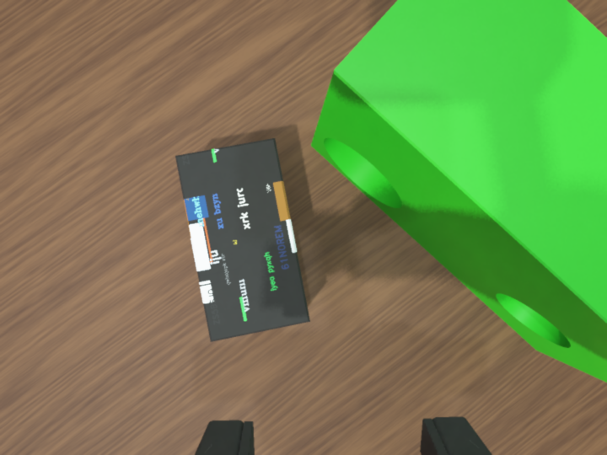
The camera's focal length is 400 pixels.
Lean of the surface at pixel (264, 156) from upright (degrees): 90
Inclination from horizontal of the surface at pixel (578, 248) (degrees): 0
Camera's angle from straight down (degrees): 3
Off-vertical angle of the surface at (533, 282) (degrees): 0
